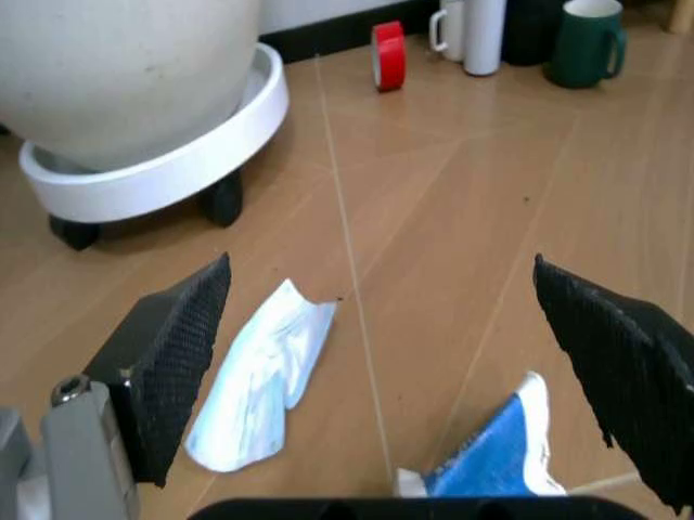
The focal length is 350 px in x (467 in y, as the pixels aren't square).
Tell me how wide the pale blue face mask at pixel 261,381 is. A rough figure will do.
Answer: 8 cm.
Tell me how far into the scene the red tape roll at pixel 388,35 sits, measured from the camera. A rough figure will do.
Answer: 66 cm.
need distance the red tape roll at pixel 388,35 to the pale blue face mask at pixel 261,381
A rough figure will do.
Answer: 54 cm.
